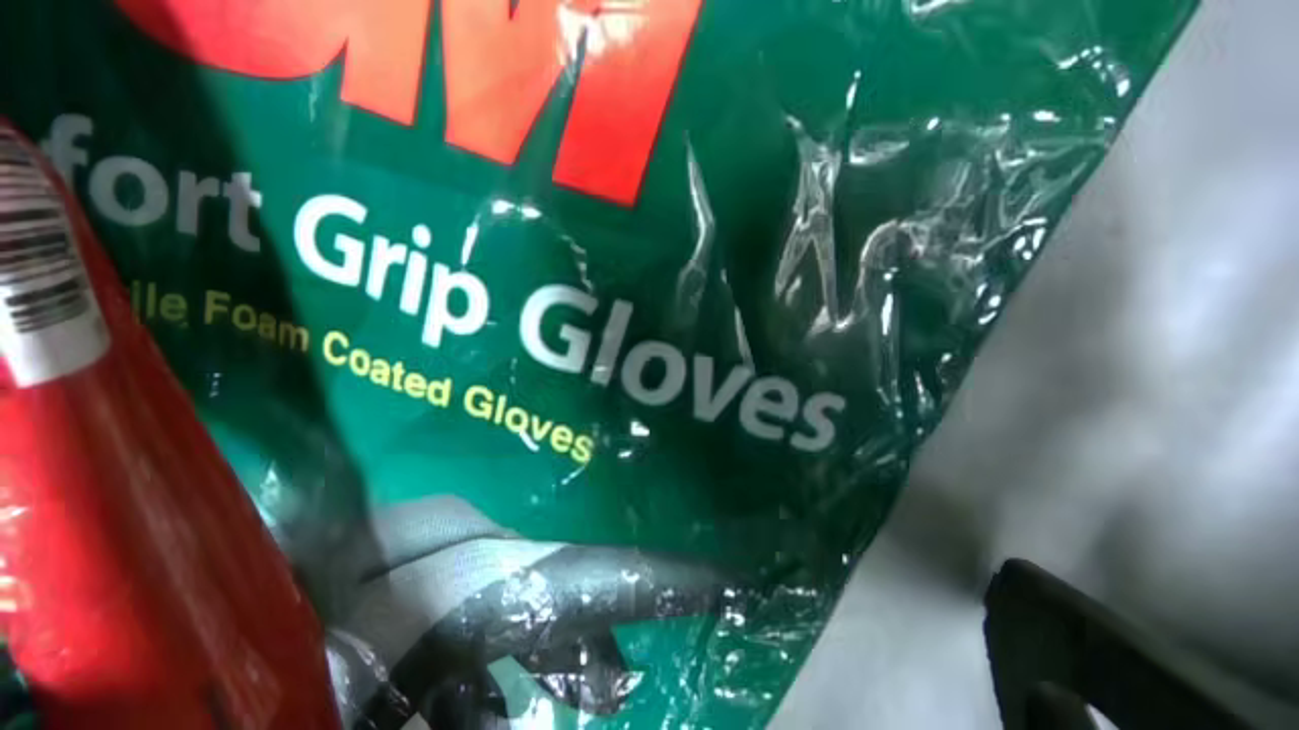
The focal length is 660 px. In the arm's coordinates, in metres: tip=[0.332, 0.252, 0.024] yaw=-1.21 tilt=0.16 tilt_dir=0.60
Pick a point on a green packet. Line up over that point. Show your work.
Green packet: at (575, 260)
Going straight down, the gripper lands at: (645, 579)
Gap right in the picture ~ -0.011 m
Gap up in the picture ~ 0.048 m
Picture right, in the arm's axes = (cos(yaw), sin(yaw)) = (cos(-1.21), sin(-1.21)) = (0.353, -0.936)
Picture up, in the arm's axes = (-sin(yaw), cos(yaw)) = (0.936, 0.353)
Move = gap right * picture right + gap up * picture up = -0.011 * (0.353, -0.936) + 0.048 * (0.936, 0.353) = (0.041, 0.027) m
New position = tip + move = (0.332, 0.252) + (0.041, 0.027) = (0.373, 0.279) m
Distance to move = sqrt(0.041**2 + 0.027**2) = 0.049 m
Already lined up (within 0.02 m)? 0.049 >= 0.02, so no
